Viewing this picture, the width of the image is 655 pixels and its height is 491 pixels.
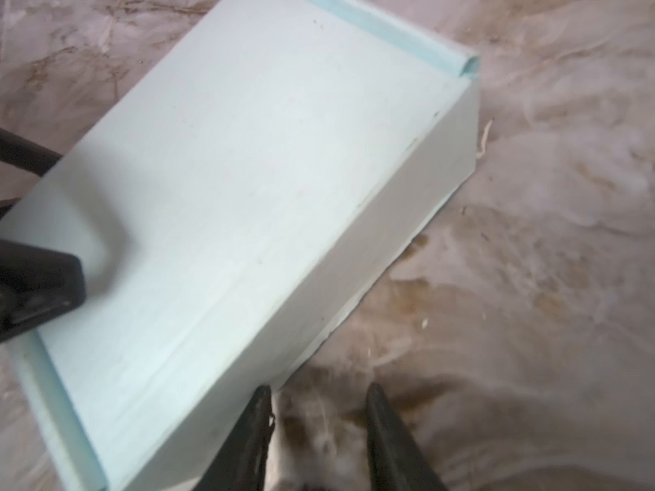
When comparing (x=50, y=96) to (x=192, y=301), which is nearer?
(x=192, y=301)

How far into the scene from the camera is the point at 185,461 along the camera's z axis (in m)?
0.082

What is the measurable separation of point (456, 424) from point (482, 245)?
0.059m

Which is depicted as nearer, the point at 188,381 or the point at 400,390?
the point at 188,381

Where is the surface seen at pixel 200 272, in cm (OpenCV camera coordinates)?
(-3.8, 0.7, 8.1)

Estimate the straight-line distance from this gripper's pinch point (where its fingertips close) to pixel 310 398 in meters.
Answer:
0.009

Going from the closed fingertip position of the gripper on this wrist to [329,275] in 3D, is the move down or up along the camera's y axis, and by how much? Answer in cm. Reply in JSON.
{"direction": "up", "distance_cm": 4.1}

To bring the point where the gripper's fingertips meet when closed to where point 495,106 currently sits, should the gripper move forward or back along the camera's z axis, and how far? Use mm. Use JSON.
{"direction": "forward", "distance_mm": 28}

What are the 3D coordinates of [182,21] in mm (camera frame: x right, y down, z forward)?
(-95, -137, 176)

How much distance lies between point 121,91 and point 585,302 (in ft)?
0.830

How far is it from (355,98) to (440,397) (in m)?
0.098

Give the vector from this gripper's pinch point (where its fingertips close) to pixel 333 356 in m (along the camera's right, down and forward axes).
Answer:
(0.007, -0.010, 0.011)

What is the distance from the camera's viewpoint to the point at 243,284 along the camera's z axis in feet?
0.253

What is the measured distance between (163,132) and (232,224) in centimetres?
4.8

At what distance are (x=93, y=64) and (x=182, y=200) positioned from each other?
0.575 feet

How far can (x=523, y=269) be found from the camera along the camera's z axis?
10.4 centimetres

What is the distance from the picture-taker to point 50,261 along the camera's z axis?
0.222 ft

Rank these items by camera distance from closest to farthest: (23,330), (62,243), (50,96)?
(23,330) < (62,243) < (50,96)

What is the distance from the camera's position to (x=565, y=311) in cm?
9.8

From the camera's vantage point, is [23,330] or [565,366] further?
[565,366]

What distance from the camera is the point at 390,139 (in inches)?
3.21

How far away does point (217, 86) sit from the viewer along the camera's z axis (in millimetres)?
101

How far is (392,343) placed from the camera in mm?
104

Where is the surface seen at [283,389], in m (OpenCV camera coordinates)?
(-0.017, 0.051, 0.105)

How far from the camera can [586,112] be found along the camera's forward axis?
0.115 meters

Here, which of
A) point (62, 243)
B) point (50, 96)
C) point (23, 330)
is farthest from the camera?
point (50, 96)

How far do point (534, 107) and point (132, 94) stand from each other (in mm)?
166
